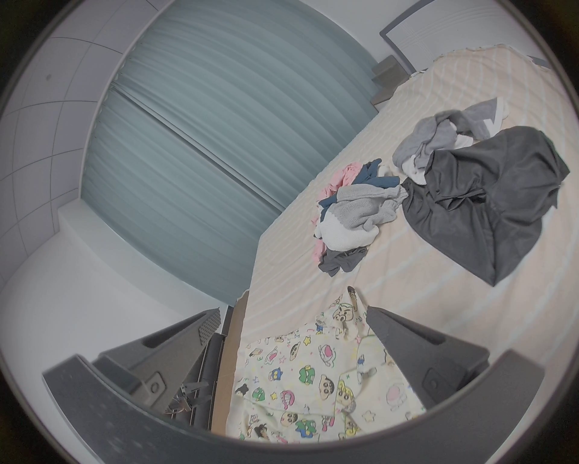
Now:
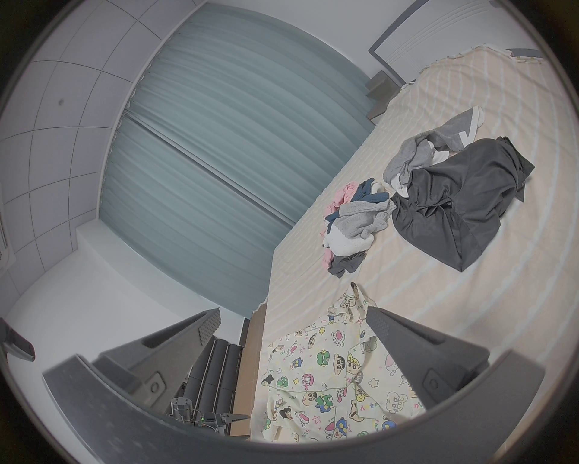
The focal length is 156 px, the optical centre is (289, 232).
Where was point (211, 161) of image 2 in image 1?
[197, 137]
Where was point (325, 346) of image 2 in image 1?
[310, 361]
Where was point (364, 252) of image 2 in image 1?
[365, 247]
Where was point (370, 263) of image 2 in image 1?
[372, 263]
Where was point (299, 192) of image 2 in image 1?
[291, 175]
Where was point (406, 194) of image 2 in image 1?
[423, 180]
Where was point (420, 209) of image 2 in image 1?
[441, 200]
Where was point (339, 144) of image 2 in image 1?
[338, 127]
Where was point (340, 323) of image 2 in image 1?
[331, 337]
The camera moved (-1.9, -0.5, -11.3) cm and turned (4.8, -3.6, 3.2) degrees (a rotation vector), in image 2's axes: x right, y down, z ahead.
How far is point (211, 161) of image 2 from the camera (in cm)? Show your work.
Match in image 1: (197, 137)
Lens distortion: too large to triangulate
Depth: about 134.4 cm
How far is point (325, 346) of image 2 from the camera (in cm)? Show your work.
Match in image 1: (310, 361)
Lens distortion: too large to triangulate
Depth: about 37.9 cm
